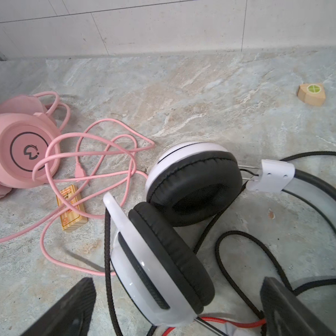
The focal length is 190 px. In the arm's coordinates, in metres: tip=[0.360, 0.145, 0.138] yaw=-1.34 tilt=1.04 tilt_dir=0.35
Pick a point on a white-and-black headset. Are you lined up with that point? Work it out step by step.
White-and-black headset: pixel (193, 186)
Where the gripper would land if lowered straight down: (185, 293)
Gap right in the picture ≈ 0.010 m
Gap up in the picture ≈ 0.072 m
Picture right, in the arm's axes = (cos(yaw), sin(yaw)) = (cos(-1.34), sin(-1.34)) = (0.229, -0.973)
Picture up, in the arm's axes = (-sin(yaw), cos(yaw)) = (0.973, 0.229)
Move = gap right × picture right + gap up × picture up = 0.010 × (0.229, -0.973) + 0.072 × (0.973, 0.229) = (0.072, 0.007) m
New position = tip + move = (0.360, 0.145) + (0.072, 0.007) = (0.432, 0.152) m
Distance to move = √(0.072² + 0.007²) = 0.072 m
Lined up (within 0.02 m)? 0.072 ≥ 0.02, so no
